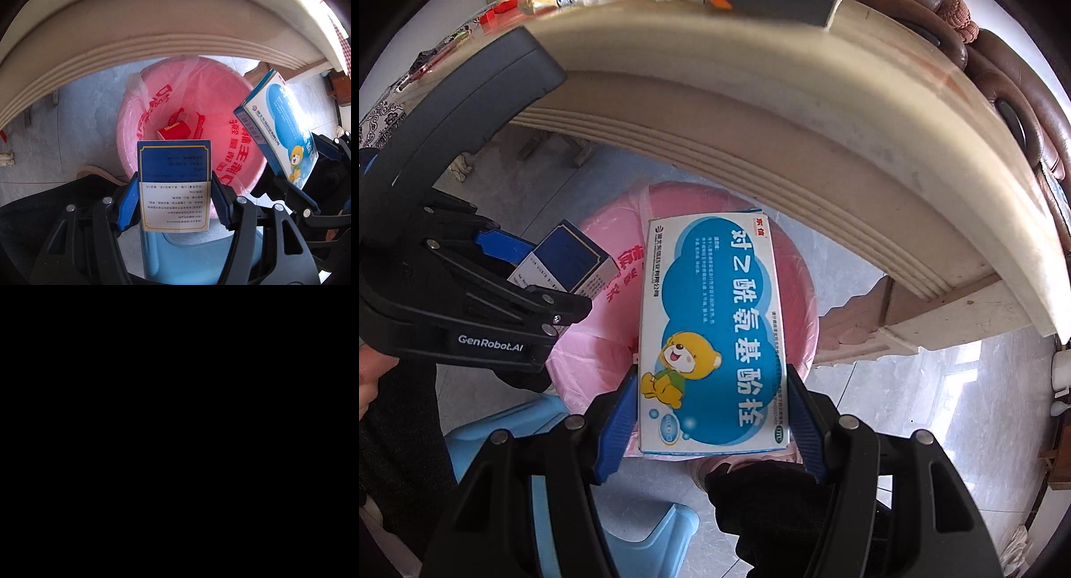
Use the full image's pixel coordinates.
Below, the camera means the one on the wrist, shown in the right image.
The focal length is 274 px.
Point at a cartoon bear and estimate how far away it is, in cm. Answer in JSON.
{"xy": [690, 356], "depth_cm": 10.8}
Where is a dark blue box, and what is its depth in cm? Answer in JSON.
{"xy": [568, 258], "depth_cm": 15.5}
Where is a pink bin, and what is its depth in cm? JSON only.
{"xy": [803, 285], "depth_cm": 24.4}
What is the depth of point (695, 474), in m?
0.368
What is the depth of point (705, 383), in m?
0.104
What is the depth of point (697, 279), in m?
0.119
